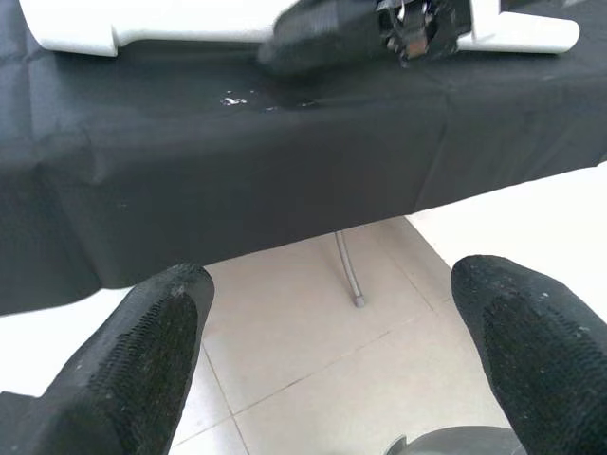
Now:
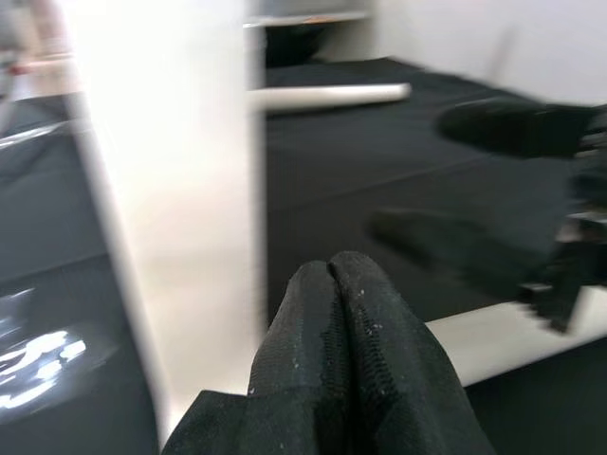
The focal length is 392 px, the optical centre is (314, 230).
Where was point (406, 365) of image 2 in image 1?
on the gripper
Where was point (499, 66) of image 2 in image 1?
out of view
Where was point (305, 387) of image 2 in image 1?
on the gripper
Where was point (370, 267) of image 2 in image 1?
on the gripper
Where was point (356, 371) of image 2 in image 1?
on the gripper
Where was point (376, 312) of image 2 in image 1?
on the gripper
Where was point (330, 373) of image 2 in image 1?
on the gripper
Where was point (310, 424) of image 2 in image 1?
on the gripper
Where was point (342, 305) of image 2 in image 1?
on the gripper
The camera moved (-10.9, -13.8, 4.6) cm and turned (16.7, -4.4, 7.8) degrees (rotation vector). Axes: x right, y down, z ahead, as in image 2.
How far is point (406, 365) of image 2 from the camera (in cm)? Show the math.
Match in image 1: it moves with the camera, so can't triangulate
Depth ≈ 6.2 cm
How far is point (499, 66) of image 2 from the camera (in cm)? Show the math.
Match in image 1: out of view, so can't triangulate
Depth ≈ 77.4 cm
